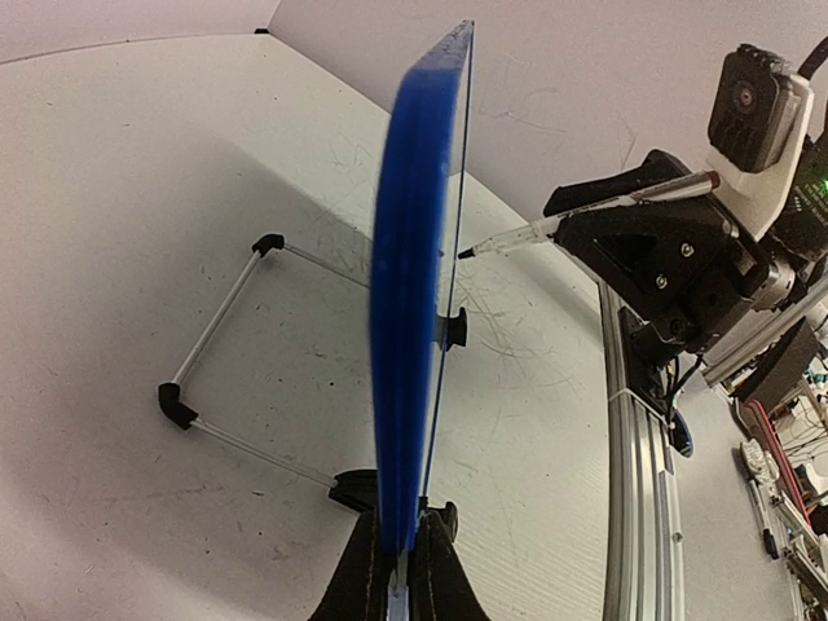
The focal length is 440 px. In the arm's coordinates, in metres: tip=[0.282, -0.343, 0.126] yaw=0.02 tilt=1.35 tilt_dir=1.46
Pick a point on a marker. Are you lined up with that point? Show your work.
Marker: at (696, 184)
Spot straight below the gripper: (264, 594)
Offset right in the image ≈ 0.099 m
Offset up in the image ≈ 0.125 m
Image right, in the arm's axes = (cos(yaw), sin(yaw)) = (cos(0.02), sin(0.02)) = (1.000, 0.020)
Image up, in the arm's axes = (-sin(yaw), cos(yaw)) = (-0.020, 1.000)
Move = offset right · image right + offset up · image up = 0.099 · (1.000, 0.020) + 0.125 · (-0.020, 1.000) = (0.097, 0.127) m
Target = tip + move = (0.282, -0.343) + (0.097, 0.127) = (0.379, -0.216) m
Length of the move = √(0.097² + 0.127²) = 0.160 m
Lined up (within 0.02 m)? 0.160 ≥ 0.02, so no
